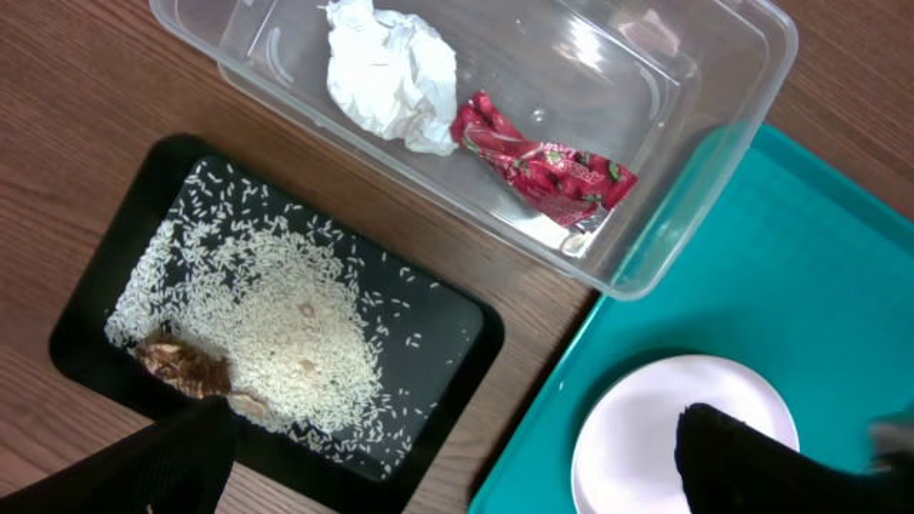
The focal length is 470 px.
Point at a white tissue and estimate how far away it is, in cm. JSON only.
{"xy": [392, 72], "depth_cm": 30.5}
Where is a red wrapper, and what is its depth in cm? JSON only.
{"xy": [569, 180], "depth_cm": 30.8}
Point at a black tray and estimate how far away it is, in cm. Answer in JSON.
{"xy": [439, 370], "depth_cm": 36.5}
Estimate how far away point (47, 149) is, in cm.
33.2
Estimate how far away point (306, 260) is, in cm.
34.9
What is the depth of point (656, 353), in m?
0.374
